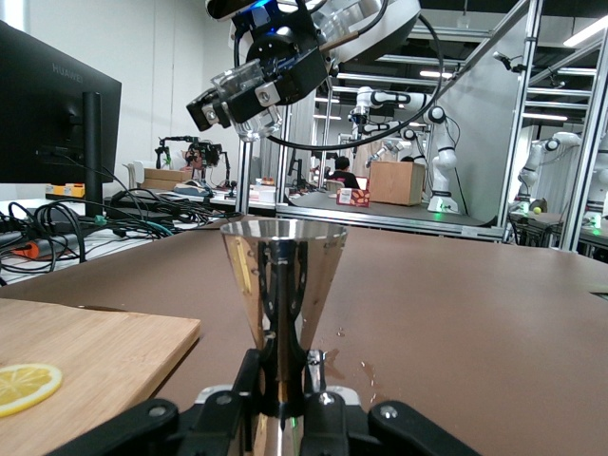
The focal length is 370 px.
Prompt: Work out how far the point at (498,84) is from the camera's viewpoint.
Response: 2201 millimetres

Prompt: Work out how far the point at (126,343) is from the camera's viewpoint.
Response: 327 millimetres

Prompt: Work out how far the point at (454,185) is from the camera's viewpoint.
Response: 2619 millimetres

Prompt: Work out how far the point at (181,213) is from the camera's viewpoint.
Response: 1178 millimetres

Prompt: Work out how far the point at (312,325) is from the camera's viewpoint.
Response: 126 millimetres

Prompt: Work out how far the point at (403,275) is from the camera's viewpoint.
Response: 740 millimetres

